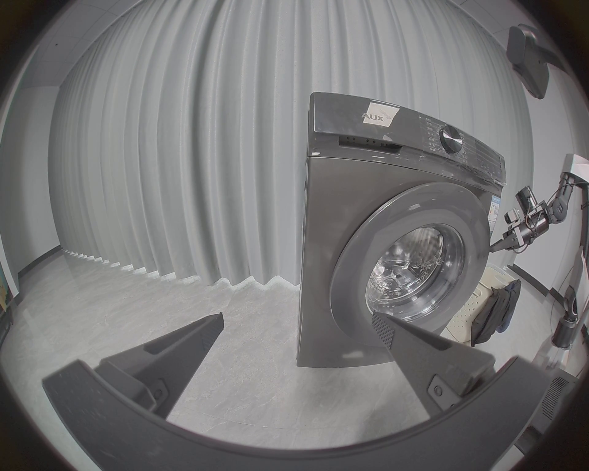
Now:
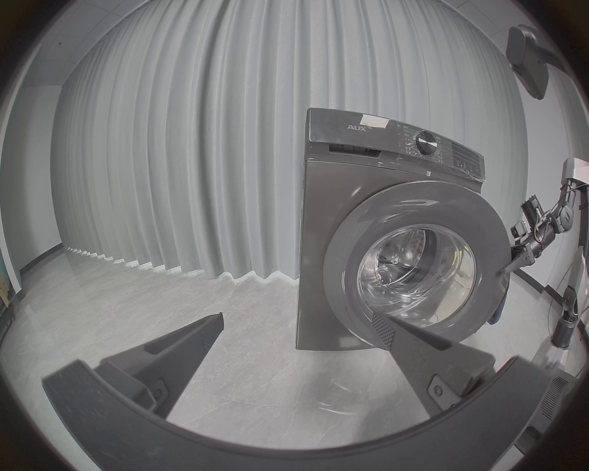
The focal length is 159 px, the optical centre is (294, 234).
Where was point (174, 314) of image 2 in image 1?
[167, 324]
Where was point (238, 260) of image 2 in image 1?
[236, 266]
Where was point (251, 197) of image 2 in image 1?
[247, 199]
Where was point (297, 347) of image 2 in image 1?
[298, 364]
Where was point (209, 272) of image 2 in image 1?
[205, 278]
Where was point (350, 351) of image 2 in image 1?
[355, 368]
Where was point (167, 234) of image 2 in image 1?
[160, 238]
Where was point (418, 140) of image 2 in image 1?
[442, 135]
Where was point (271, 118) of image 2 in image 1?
[269, 113]
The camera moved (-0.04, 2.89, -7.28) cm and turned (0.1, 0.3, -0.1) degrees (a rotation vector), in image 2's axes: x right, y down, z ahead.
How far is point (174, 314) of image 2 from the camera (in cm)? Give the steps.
In image 1: (167, 324)
Lens distortion: too large to triangulate
Depth ≈ 69.5 cm
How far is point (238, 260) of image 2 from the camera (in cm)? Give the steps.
In image 1: (236, 266)
Lens distortion: small
With the camera's turn undone = (236, 266) rotated by (-0.1, -0.3, 0.1) degrees = (235, 266)
Parallax in y = 266 - 260 = 6 px, too small to triangulate
Depth ≈ 103.1 cm
